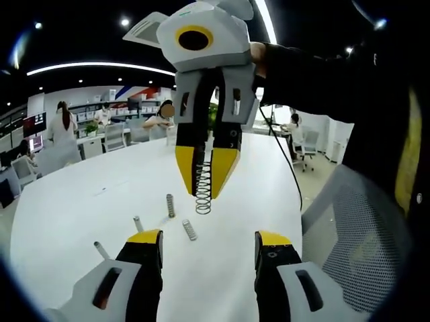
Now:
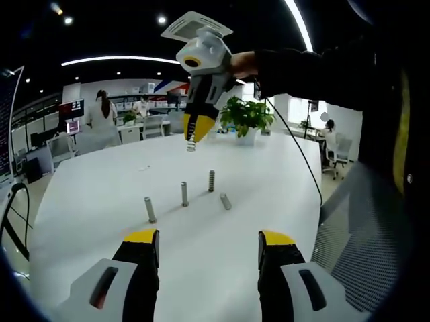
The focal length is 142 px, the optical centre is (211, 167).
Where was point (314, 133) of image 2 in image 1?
[278, 128]
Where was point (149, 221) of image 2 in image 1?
hidden
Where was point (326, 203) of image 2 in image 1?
[308, 211]
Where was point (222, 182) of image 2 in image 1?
[184, 201]
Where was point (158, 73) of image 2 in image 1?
[120, 79]
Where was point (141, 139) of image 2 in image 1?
[103, 150]
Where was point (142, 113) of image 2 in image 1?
[104, 122]
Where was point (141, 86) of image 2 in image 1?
[102, 93]
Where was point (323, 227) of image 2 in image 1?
[307, 236]
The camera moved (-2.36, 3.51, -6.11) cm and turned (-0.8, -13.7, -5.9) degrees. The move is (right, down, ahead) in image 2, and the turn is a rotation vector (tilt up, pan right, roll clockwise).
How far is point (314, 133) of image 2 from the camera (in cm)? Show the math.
Match in image 1: (278, 128)
Lens distortion: too large to triangulate
Depth by eye ≈ 248.0 cm
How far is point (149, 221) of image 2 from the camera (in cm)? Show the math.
Match in image 1: hidden, so can't triangulate
Depth by eye ≈ 25.5 cm
